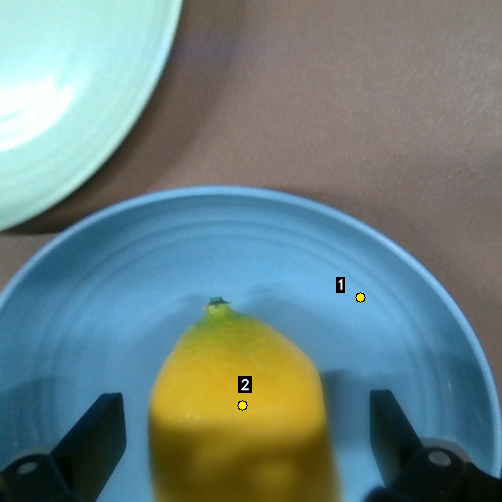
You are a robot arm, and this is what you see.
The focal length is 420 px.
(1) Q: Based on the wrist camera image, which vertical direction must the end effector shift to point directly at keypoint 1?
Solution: up
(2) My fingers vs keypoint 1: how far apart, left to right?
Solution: 0.042m right
